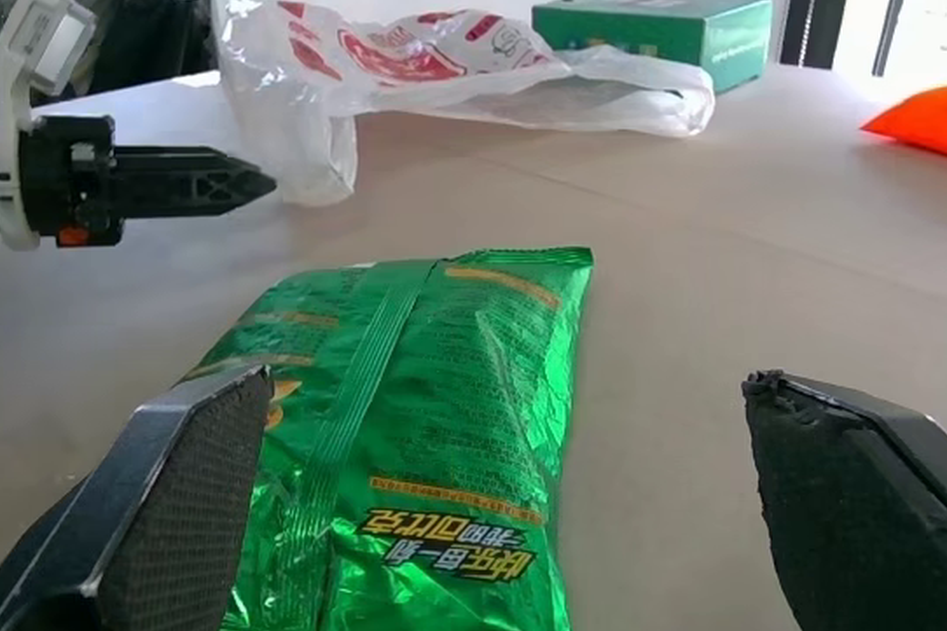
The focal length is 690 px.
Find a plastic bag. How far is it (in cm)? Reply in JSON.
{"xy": [304, 70], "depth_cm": 43.2}
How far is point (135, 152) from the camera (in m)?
0.323
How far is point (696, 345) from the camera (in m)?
0.266
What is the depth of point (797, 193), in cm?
37.8
